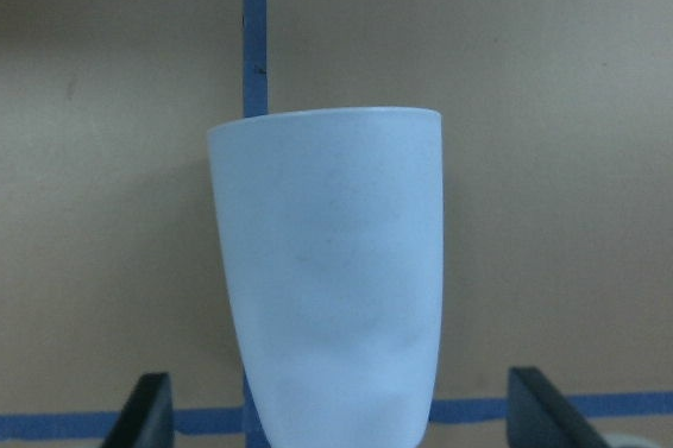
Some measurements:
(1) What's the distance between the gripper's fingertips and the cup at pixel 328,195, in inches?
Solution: about 2.1 in
